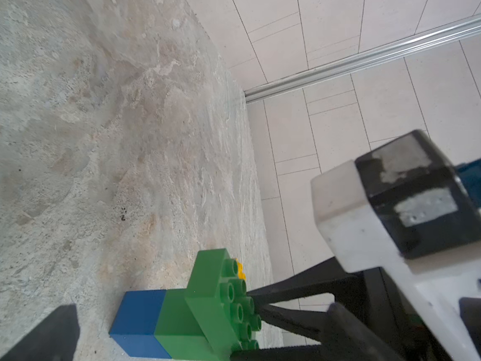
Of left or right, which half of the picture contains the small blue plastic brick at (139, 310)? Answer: Left
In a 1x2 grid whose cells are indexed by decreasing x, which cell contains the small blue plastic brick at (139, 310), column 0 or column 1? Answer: Column 1
